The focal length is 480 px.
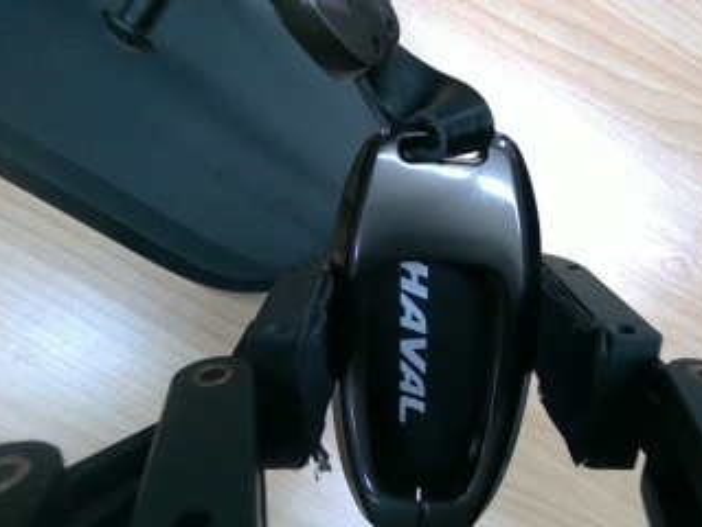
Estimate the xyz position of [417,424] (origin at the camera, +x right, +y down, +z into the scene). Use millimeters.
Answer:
(14, 32, 95)

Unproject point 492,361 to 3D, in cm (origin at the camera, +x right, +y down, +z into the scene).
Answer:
(2.7, 1.9, 9.1)

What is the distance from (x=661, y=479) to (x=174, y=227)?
0.820 ft

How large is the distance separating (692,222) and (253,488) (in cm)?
29.0

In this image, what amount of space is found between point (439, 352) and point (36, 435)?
11.13 inches

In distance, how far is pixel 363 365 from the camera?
94mm

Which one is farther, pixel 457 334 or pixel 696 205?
pixel 696 205

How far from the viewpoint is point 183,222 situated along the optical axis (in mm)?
265

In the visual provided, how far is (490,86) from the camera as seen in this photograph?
0.825 ft

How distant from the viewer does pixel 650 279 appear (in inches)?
10.16

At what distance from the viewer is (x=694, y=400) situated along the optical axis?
2.29 inches

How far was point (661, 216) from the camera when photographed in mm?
254

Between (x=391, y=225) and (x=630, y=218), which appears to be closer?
(x=391, y=225)

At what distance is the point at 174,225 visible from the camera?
26.5 centimetres

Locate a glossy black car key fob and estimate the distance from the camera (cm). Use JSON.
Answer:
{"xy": [433, 330], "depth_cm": 9.1}

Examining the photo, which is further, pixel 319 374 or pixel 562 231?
pixel 562 231

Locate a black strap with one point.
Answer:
(422, 93)

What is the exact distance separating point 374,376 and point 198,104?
0.214m

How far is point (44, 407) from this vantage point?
11.02 inches
